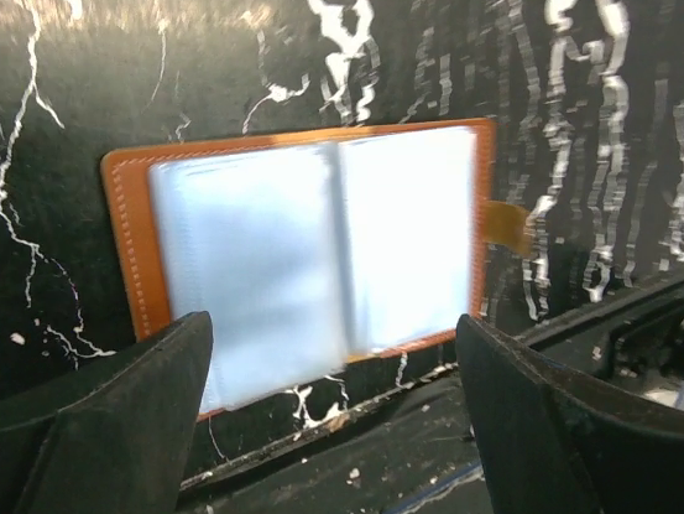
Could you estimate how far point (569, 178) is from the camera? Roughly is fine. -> 28 centimeters
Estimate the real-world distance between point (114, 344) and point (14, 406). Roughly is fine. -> 10 centimeters
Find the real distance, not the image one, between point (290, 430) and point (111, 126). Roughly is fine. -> 15 centimeters
